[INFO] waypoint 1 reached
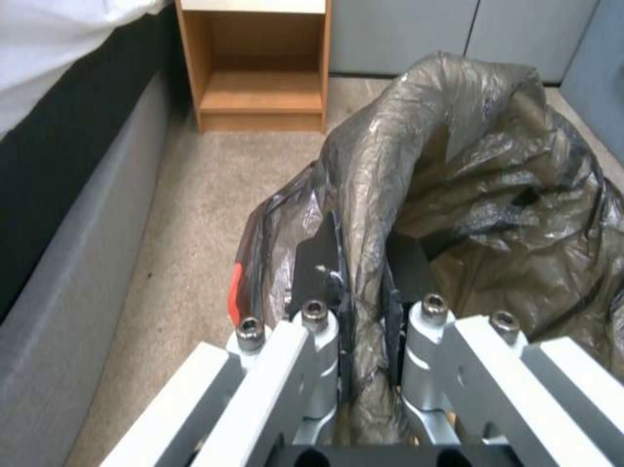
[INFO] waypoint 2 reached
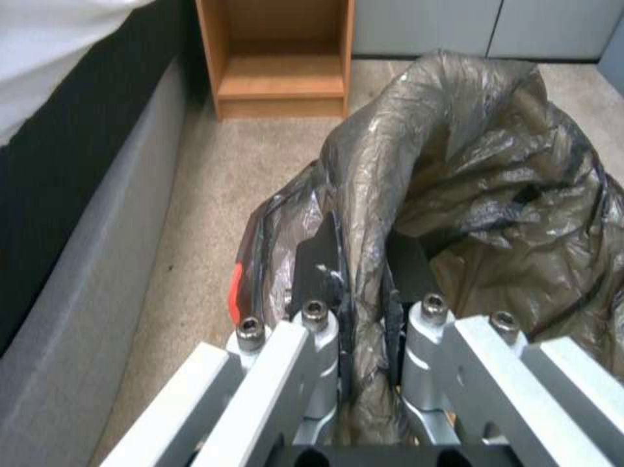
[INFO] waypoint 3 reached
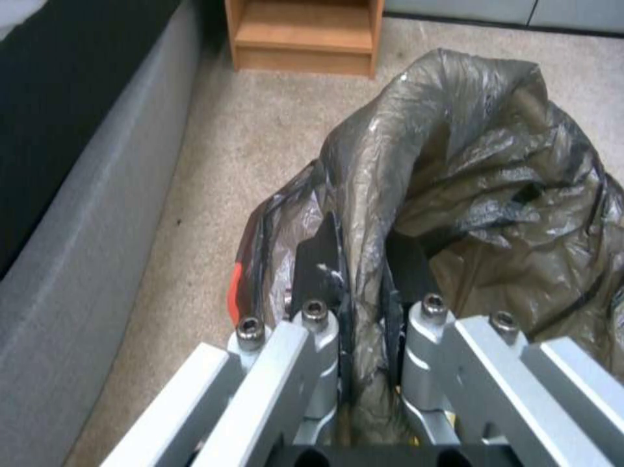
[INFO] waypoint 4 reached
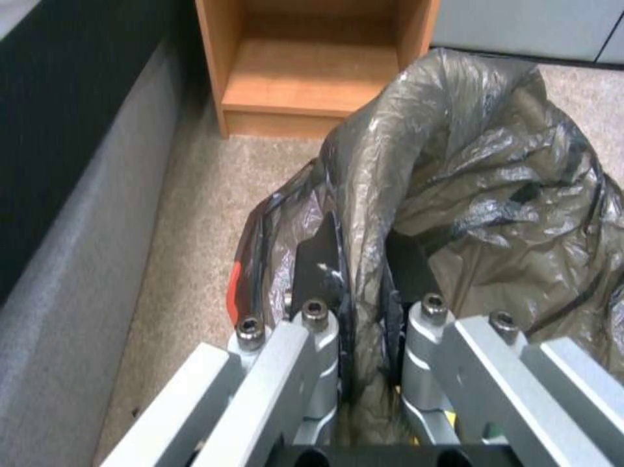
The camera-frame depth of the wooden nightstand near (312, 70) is 68.5 centimetres.
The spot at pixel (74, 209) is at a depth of 35.0 centimetres.
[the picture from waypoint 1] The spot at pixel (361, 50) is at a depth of 118.5 centimetres.
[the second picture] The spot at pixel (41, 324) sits 39.1 centimetres from the camera.
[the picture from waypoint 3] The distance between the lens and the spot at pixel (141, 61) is 52.7 centimetres.
